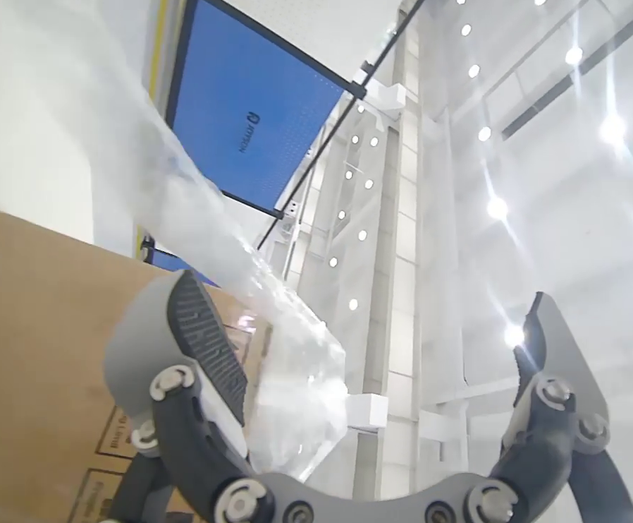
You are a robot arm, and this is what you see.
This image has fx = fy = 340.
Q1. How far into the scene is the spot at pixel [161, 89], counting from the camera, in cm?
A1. 245.7 cm

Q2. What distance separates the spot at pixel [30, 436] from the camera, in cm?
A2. 13.5 cm

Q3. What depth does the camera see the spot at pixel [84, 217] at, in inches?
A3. 13.3 in

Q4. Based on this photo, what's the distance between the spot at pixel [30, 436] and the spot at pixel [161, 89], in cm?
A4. 278.1 cm

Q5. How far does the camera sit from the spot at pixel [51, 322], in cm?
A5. 16.1 cm

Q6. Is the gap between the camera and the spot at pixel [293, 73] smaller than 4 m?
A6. yes

